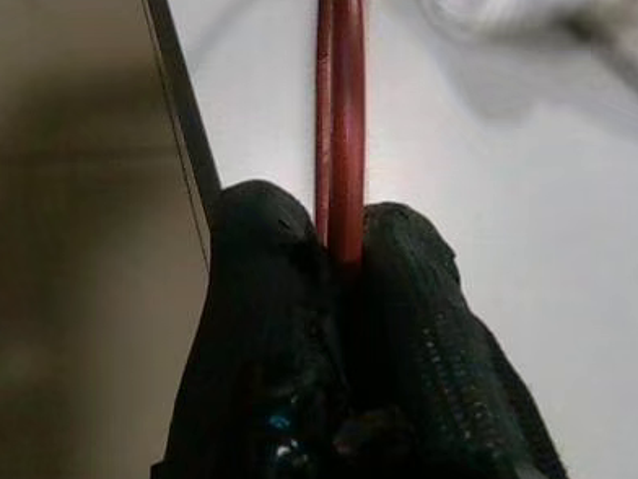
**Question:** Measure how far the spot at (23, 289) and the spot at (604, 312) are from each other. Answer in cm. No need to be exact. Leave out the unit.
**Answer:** 80

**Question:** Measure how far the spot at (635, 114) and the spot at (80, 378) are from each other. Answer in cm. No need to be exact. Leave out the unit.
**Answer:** 76

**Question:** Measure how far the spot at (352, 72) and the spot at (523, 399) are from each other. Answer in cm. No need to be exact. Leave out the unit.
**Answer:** 4

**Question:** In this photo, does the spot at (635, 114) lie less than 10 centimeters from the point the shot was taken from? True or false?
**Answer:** false

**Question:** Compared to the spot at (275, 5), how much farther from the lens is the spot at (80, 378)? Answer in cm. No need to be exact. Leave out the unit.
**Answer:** 63

